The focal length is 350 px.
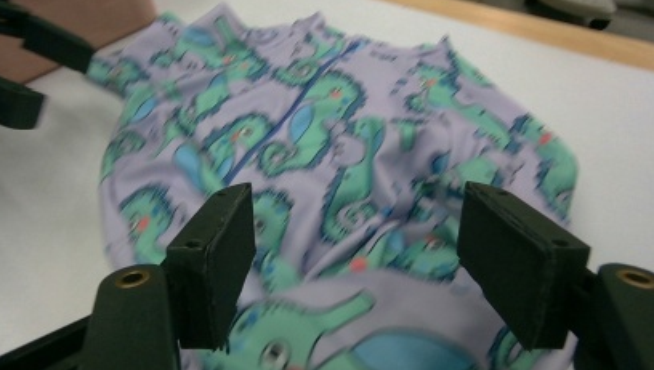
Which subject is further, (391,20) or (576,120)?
(391,20)

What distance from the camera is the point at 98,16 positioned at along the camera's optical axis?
0.34m

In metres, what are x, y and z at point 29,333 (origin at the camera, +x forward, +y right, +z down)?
(0.170, -0.146, 0.073)

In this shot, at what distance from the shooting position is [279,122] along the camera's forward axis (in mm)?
250

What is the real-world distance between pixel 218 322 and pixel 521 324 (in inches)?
2.48

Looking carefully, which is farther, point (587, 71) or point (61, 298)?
point (587, 71)

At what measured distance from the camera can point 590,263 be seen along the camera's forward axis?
0.18 m

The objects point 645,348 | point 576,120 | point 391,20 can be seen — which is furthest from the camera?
point 391,20

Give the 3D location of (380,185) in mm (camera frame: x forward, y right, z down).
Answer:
(197, 30, 0)

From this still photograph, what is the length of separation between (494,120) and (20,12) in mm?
321

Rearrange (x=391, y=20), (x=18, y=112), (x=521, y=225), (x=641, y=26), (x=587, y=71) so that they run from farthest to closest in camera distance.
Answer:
1. (x=641, y=26)
2. (x=391, y=20)
3. (x=587, y=71)
4. (x=18, y=112)
5. (x=521, y=225)

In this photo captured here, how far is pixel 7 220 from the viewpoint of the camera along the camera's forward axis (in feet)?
0.72

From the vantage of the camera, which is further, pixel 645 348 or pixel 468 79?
pixel 468 79

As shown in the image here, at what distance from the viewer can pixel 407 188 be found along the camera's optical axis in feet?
0.65

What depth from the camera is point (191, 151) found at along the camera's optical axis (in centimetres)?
23.4

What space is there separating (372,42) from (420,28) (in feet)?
0.23

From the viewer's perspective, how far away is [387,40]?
338 millimetres

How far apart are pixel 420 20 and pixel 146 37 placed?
0.903 ft

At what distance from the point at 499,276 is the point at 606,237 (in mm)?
158

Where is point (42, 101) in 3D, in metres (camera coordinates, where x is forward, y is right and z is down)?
(0.177, -0.146, -0.043)

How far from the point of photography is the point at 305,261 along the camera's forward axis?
179mm

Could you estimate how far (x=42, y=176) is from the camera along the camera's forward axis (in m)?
0.24

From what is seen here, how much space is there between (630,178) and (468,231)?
19.4cm
